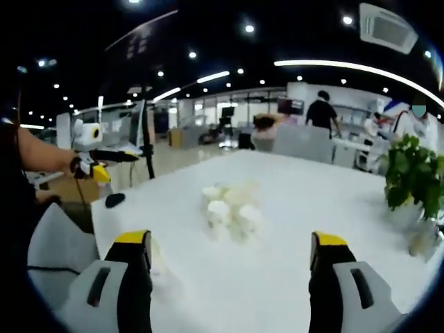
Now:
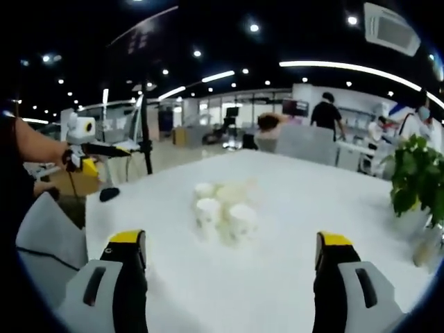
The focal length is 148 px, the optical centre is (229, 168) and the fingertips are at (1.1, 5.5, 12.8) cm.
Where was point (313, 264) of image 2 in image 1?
[308, 264]
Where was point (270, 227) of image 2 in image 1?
[273, 225]
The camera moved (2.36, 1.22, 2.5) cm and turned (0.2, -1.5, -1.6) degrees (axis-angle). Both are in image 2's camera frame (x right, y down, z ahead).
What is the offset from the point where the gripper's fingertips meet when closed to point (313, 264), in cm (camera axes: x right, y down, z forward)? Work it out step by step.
Match in image 1: (308, 264)
Lens distortion: too large to triangulate
Depth ≈ 21.2 cm
Right of the camera ≈ 16.7 cm
Down from the camera ≈ 19.1 cm
From the fingertips = (right, down, depth) − fingertips = (16.7, 19.1, 21.2) − (1.1, 5.5, 12.8) = (15.6, 13.6, 8.4) cm
Would the fingertips close on that exact spot? no
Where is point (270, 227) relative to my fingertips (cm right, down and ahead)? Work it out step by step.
Match in image 1: (273, 225)
Lens distortion: small
Without the rotation = (273, 225) rotated by (-0.2, 1.5, 1.6) degrees = (276, 227)
Shift in x = 276 − 270 = 6 px, too small to triangulate
Depth ≈ 34.0 cm
Right of the camera ≈ 10.3 cm
Down from the camera ≈ 14.7 cm
From the fingertips = (right, down, depth) − fingertips = (10.3, 14.7, 34.0) − (1.1, 5.5, 12.8) = (9.2, 9.2, 21.2) cm
Would the fingertips close on that exact spot? no
